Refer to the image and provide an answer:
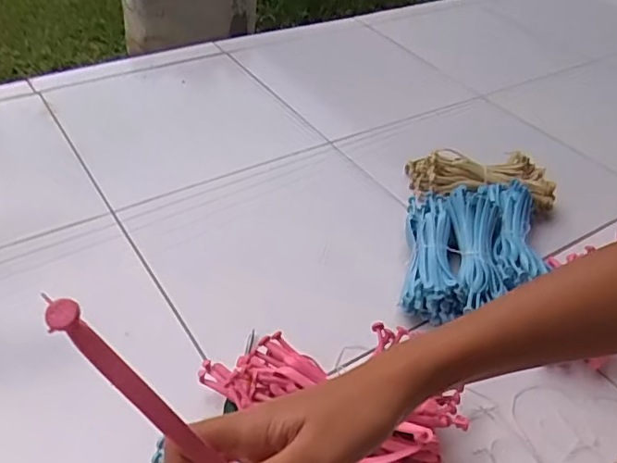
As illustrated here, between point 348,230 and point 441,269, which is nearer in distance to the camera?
point 441,269

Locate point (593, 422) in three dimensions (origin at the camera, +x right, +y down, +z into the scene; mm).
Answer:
(307, 206, 613)

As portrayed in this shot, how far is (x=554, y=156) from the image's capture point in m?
1.32

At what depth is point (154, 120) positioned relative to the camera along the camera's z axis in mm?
1166

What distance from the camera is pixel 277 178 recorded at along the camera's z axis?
950mm

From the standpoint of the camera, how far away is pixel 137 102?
1134 millimetres

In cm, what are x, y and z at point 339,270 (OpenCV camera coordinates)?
(5.7, 7.1, 103.1)

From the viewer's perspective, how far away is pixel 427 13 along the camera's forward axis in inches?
55.08

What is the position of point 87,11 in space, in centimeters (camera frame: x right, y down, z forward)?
(-74.2, -73.8, 190.8)

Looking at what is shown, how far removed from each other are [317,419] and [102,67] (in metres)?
1.01

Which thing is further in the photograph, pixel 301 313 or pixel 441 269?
pixel 301 313

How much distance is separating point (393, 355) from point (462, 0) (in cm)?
135.5

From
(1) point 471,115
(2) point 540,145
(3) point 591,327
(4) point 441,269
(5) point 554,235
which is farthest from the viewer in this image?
(2) point 540,145

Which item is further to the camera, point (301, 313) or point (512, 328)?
point (301, 313)

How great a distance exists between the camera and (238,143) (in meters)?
1.23

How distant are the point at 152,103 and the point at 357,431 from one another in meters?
1.00

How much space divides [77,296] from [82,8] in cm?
141.2

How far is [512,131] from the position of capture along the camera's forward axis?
1220 mm

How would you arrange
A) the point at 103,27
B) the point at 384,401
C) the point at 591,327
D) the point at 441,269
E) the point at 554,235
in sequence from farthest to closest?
1. the point at 103,27
2. the point at 554,235
3. the point at 441,269
4. the point at 591,327
5. the point at 384,401

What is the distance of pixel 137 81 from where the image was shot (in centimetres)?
110.4

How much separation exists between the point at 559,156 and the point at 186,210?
0.90m

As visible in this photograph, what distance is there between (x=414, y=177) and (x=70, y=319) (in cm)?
72.1

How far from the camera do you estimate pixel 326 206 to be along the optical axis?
97.5 cm
